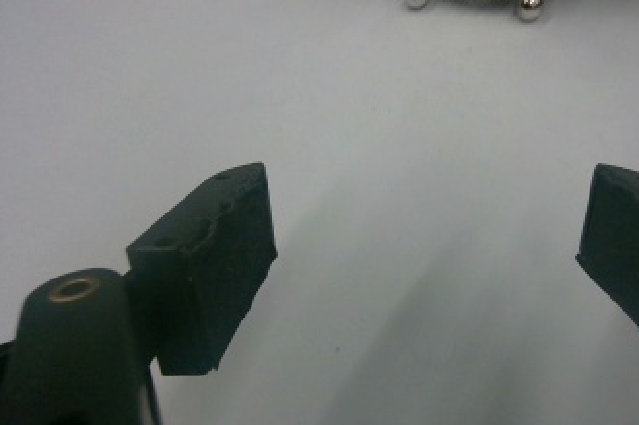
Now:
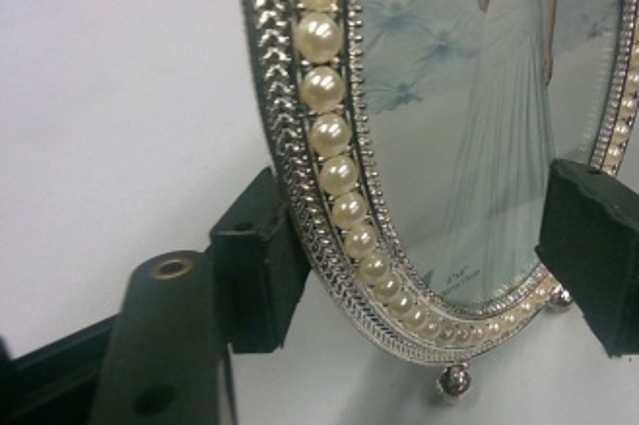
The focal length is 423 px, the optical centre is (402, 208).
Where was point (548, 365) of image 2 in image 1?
[593, 50]
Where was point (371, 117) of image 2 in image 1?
out of view
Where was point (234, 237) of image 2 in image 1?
on the gripper
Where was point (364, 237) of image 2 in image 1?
out of view
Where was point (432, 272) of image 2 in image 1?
out of view
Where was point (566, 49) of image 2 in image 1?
out of view
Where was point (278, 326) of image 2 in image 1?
on the gripper
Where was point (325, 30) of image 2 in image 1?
out of view
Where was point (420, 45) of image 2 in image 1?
out of view
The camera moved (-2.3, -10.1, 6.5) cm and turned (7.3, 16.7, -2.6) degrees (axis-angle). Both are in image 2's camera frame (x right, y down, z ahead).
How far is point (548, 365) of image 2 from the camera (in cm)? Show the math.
Match in image 1: (593, 50)
Lens distortion: small
Corrected for the turn = (593, 50) rotated by (-7.3, -16.7, 2.6) degrees = (459, 124)
Parallax in y = 124 − 365 = -241 px
Pixels from centre = 124 − 208 = -84 px
Depth = (focal length × move down − pixels from centre × move ahead) ÷ parallax = (423 × (-10.1) − (-84) × 6.5) ÷ (-241) = (-4272.3 − (-546)) ÷ (-241) = -3726.3 ÷ (-241) = 15.5 cm
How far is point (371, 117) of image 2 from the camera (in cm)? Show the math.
Match in image 1: out of view, so can't triangulate
Estimated depth ≈ 7.6 cm
